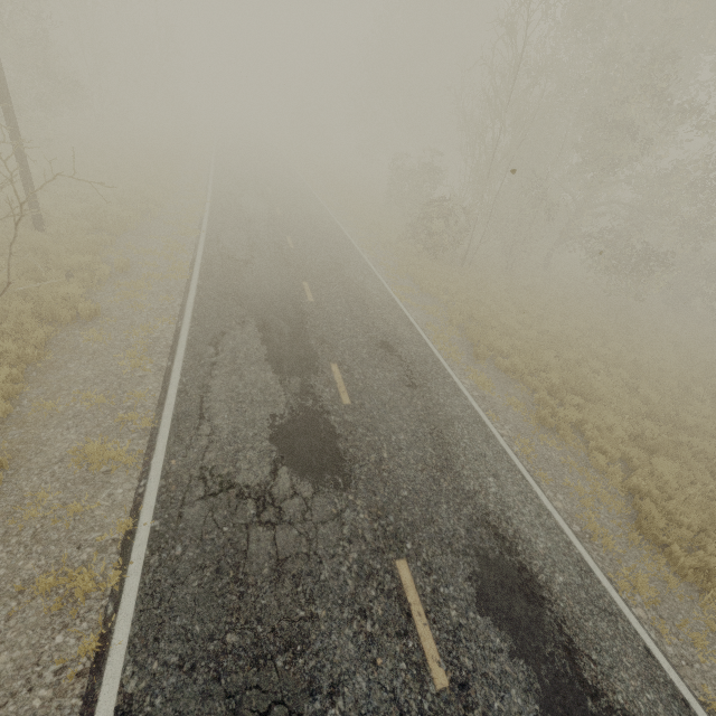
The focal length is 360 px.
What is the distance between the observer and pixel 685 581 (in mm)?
6727

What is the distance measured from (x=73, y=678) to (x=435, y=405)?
24.6 ft

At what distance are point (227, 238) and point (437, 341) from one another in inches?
384

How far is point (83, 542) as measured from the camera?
195 inches

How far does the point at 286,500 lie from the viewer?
588cm

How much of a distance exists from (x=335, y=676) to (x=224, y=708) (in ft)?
3.99

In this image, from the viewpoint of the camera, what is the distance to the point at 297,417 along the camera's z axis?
7445 millimetres

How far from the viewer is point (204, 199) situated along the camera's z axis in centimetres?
1872

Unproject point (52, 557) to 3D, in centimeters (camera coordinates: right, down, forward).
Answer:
(-404, 264, 473)

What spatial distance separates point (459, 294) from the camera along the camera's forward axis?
15312mm

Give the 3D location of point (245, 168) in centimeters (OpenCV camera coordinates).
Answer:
(-884, -1491, 2816)

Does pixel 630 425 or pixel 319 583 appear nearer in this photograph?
pixel 319 583

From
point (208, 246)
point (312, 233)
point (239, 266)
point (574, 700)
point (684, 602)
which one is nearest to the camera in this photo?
point (574, 700)

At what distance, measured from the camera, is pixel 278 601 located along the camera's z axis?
4.70 m

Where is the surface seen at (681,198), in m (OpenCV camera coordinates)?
(15.99, -7.87, 17.67)

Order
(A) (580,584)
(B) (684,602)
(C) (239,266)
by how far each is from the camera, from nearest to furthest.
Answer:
(A) (580,584) → (B) (684,602) → (C) (239,266)

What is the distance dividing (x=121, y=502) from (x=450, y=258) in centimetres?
1904

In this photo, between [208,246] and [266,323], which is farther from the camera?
[208,246]

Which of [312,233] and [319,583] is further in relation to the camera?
[312,233]

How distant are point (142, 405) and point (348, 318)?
6399mm

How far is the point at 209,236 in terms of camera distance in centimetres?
1487

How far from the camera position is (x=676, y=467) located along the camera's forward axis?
881cm

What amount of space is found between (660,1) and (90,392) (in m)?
25.6
